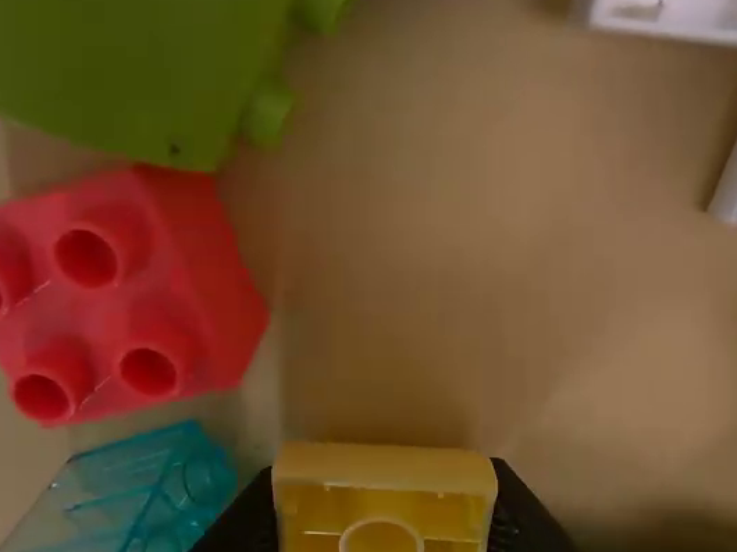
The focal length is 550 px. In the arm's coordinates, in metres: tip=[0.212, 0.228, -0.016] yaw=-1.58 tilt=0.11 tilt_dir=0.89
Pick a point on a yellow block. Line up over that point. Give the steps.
Yellow block: at (383, 547)
Going straight down, the gripper lands at: (385, 492)
Error right in the picture ≈ 0.000 m
Error up in the picture ≈ -0.001 m
Picture right, in the arm's axes = (cos(yaw), sin(yaw)) = (cos(-1.58), sin(-1.58)) = (-0.009, -1.000)
Picture up, in the arm's axes = (-sin(yaw), cos(yaw)) = (1.000, -0.009)
Move = error right · picture right + error up · picture up = 0.000 · (-0.009, -1.000) + (-0.001) · (1.000, -0.009) = (-0.001, 0.000) m
Goal = tip + move = (0.212, 0.228) + (-0.001, 0.000) = (0.211, 0.228) m
Length of the move = √((-0.001)² + 0.000²) = 0.001 m
Lined up to begin with (within 0.02 m)? 0.001 < 0.02, so yes
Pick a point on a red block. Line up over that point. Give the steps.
Red block: at (114, 291)
Going straight down, the gripper lands at: (385, 492)
Error right in the picture ≈ -0.034 m
Error up in the picture ≈ 0.042 m
Picture right, in the arm's axes = (cos(yaw), sin(yaw)) = (cos(-1.58), sin(-1.58)) = (-0.009, -1.000)
Picture up, in the arm's axes = (-sin(yaw), cos(yaw)) = (1.000, -0.009)
Move = error right · picture right + error up · picture up = -0.034 · (-0.009, -1.000) + 0.042 · (1.000, -0.009) = (0.042, 0.034) m
Goal = tip + move = (0.212, 0.228) + (0.042, 0.034) = (0.254, 0.262) m
Length of the move = √(0.042² + 0.034²) = 0.054 m
Lined up to begin with (within 0.02 m)? 0.054 ≥ 0.02, so no
